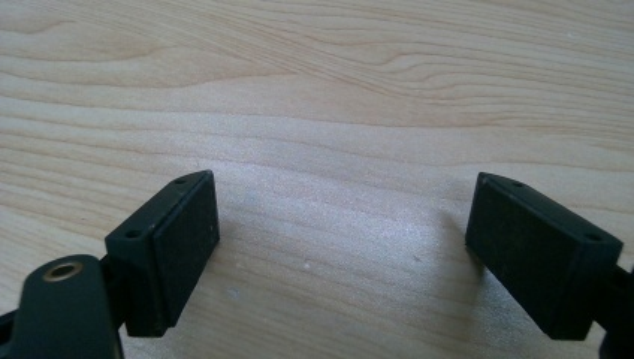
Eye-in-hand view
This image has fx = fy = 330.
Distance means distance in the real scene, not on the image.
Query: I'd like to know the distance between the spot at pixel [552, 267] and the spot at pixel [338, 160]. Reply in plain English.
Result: Straight line: 6.9 cm.
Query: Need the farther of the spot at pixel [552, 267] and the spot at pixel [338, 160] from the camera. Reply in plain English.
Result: The spot at pixel [338, 160].
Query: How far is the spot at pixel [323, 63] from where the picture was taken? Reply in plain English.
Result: Close to 13.5 cm.
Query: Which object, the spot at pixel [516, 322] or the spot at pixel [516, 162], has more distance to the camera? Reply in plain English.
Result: The spot at pixel [516, 162] lies farther out.
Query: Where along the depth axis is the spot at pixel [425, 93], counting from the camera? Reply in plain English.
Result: It's 12.8 cm away.
